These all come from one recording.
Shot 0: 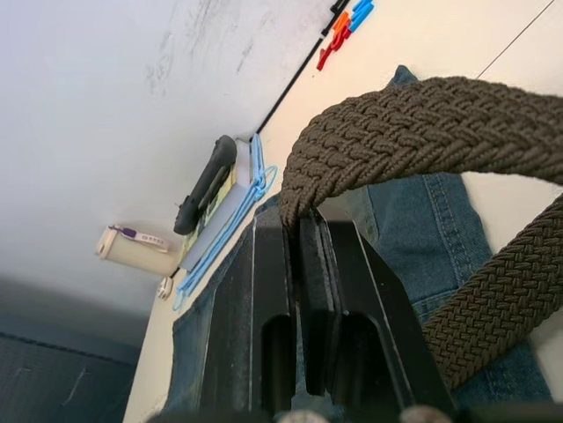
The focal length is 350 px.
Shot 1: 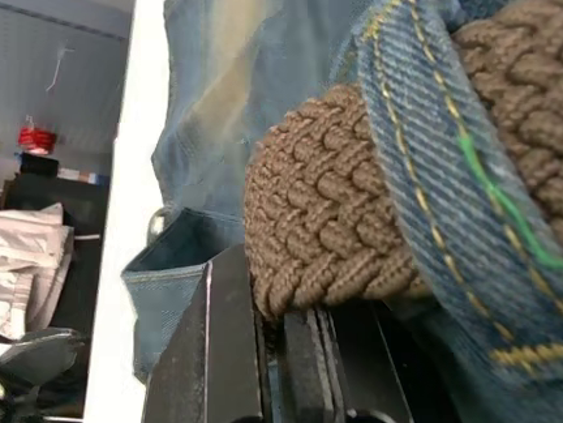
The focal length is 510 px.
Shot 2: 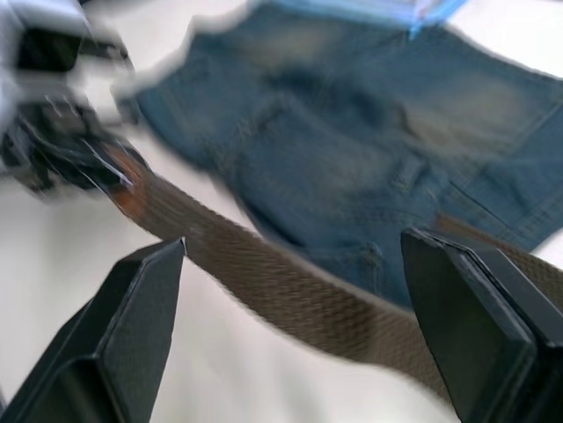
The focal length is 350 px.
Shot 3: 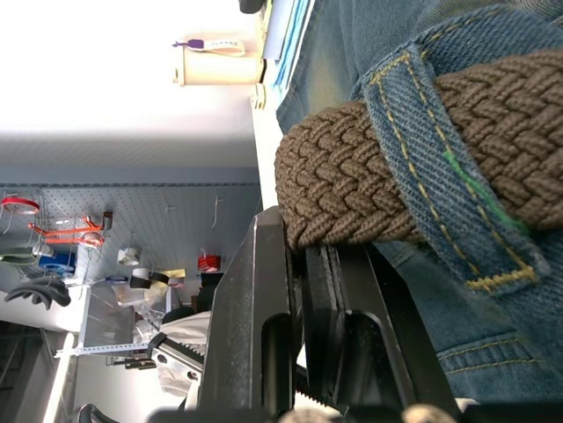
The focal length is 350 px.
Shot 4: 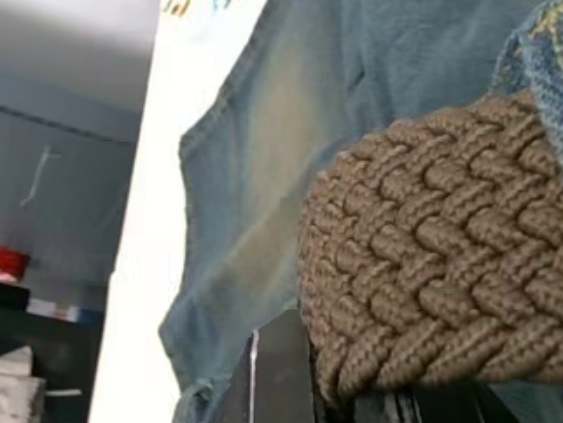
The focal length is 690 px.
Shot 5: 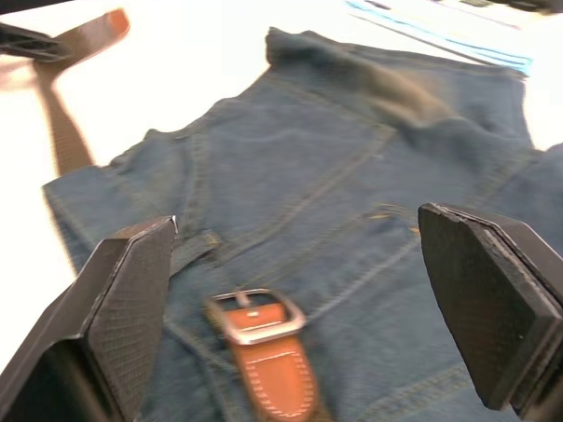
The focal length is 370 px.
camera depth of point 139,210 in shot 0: 80.4 cm
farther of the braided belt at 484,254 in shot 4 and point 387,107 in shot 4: point 387,107 in shot 4
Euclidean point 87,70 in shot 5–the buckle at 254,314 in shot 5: 39.1 cm
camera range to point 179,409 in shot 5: 16.8 cm
